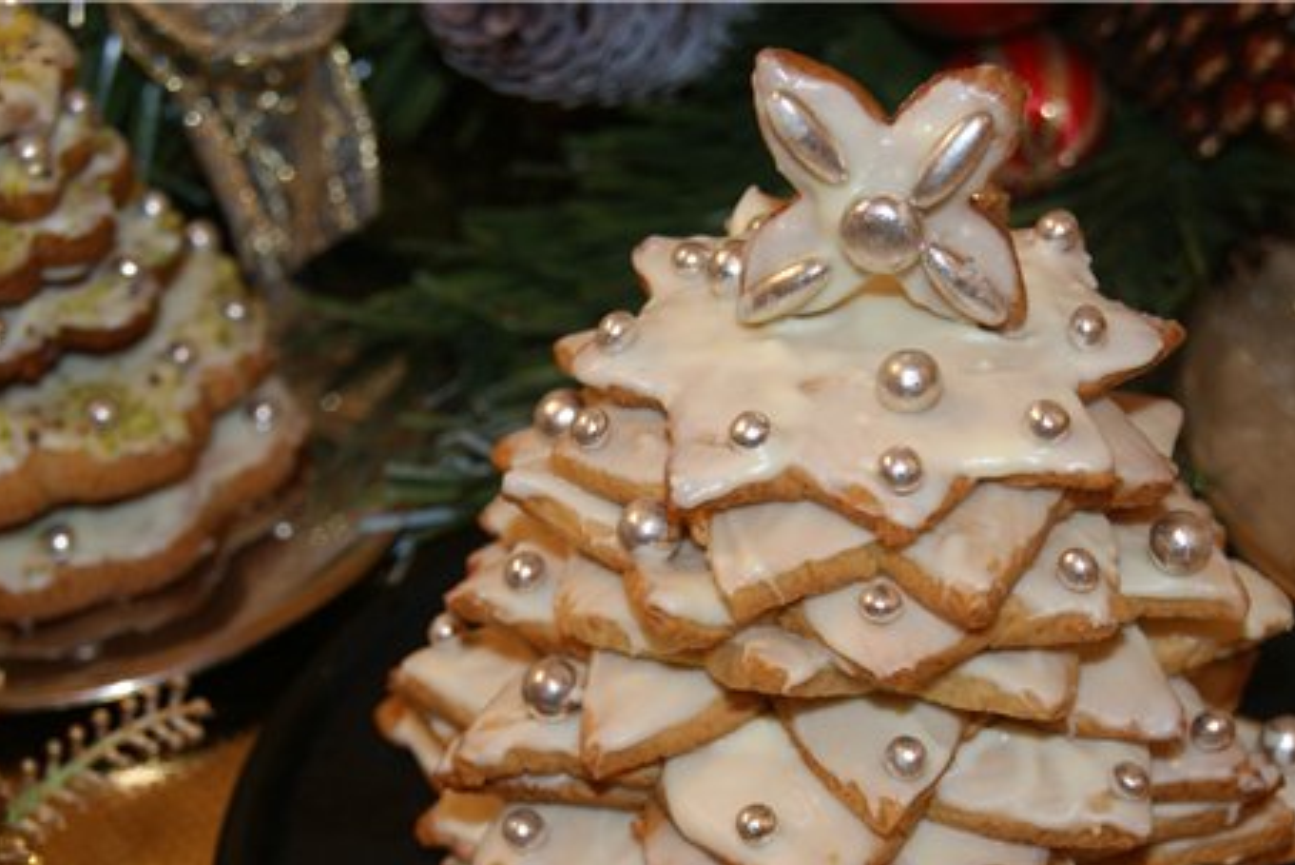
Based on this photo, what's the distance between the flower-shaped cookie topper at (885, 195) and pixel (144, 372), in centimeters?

~23.4 cm

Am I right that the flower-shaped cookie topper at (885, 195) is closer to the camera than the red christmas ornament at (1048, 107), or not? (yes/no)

yes

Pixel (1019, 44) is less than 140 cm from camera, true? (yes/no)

yes

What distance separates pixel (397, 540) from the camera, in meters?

~0.742 m

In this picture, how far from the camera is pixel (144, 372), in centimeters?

~71.6 cm

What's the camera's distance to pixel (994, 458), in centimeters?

~54.1 cm

